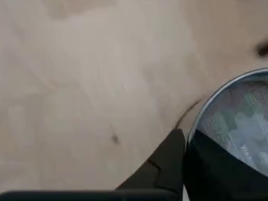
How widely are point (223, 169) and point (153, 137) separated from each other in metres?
0.11

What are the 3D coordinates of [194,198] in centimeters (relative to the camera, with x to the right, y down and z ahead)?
(2.2, 3.5, 8.8)

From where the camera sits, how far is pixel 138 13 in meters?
0.19

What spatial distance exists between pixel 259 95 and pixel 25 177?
0.15 metres

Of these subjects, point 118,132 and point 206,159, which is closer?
point 206,159

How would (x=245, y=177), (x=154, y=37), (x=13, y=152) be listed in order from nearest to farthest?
(x=245, y=177) → (x=13, y=152) → (x=154, y=37)

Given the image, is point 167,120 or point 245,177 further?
point 167,120

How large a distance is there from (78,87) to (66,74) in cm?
1.2

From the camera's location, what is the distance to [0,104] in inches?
6.84

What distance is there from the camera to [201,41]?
19.3cm

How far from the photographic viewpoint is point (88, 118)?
0.18 meters

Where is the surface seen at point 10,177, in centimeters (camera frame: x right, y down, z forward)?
(-7.7, 4.8, 16.8)

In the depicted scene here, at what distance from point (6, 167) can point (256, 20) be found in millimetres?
217

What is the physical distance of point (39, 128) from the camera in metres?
0.17

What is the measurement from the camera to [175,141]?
0.09m

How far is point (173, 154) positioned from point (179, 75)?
11.8 centimetres

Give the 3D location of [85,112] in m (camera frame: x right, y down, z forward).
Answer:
(-0.033, 0.008, 0.177)

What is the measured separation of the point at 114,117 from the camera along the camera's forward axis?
17.9cm

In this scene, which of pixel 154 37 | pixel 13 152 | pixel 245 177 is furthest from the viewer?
pixel 154 37

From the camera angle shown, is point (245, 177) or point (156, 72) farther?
point (156, 72)

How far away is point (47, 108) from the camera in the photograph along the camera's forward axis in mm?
176

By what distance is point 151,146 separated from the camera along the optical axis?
0.584 feet

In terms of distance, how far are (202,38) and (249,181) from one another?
0.505ft
